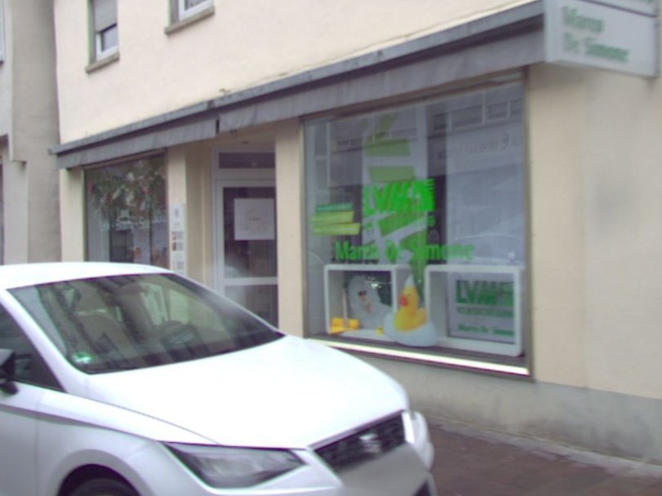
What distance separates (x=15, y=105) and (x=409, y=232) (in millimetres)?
8805

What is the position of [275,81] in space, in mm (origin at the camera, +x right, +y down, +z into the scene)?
(-565, -1629, 8224)

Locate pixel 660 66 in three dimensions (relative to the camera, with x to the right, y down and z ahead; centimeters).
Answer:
(195, -105, 491)

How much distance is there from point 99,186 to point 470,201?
7.05m

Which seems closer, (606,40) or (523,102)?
(606,40)

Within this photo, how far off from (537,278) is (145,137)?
18.9 ft

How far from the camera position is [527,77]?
20.0ft

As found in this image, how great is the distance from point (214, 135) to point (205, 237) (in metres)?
1.53

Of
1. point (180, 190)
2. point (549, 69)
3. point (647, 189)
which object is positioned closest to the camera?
point (647, 189)

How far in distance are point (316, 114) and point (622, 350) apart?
12.0 ft

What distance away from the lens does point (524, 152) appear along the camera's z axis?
645 cm

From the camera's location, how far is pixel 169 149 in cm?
1003

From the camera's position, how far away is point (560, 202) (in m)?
5.52

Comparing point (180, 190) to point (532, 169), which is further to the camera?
point (180, 190)

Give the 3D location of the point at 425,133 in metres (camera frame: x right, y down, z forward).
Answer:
(0.83, -0.99, 7.24)

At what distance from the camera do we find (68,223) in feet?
42.3

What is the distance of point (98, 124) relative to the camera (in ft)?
39.0

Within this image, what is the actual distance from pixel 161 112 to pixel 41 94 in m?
4.50

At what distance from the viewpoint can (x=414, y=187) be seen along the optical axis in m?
6.68

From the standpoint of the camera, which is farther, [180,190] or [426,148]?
[180,190]

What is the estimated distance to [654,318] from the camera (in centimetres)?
502

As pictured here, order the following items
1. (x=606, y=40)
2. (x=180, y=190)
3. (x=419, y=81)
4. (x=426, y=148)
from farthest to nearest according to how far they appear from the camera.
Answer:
(x=180, y=190)
(x=426, y=148)
(x=419, y=81)
(x=606, y=40)

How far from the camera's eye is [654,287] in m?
5.01
